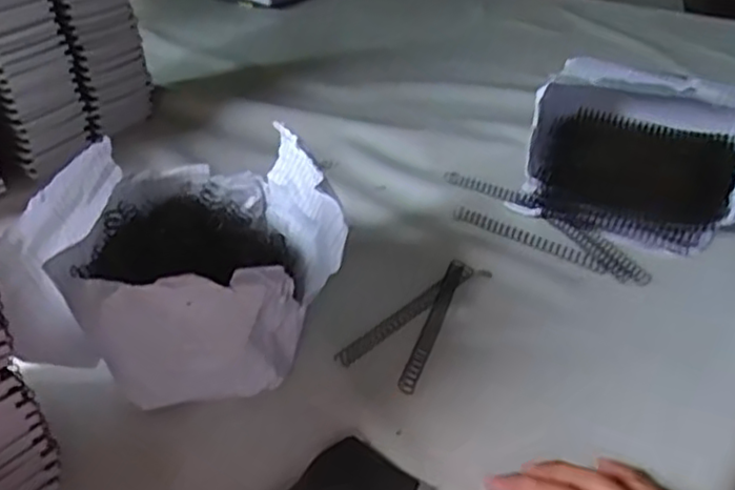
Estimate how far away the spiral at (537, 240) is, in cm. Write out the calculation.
Edge pixels: (454, 210), (601, 267)
Real size ≈ 14.7 cm
Apparent size = √((601 − 454)² + (267 − 210)²) = 158 px
Focal length ≈ 720 px
Depth = focal length × real size ÷ apparent size = 720 × 14.7 ÷ 158 = 67.0 cm
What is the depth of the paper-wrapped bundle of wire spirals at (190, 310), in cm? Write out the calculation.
Edge pixels: (89, 345), (335, 195)
Real size ≈ 22.0 cm
Apparent size = √((335 − 89)² + (345 − 195)²) = 288 px
Depth = focal length × real size ÷ apparent size = 720 × 22.0 ÷ 288 = 55.0 cm
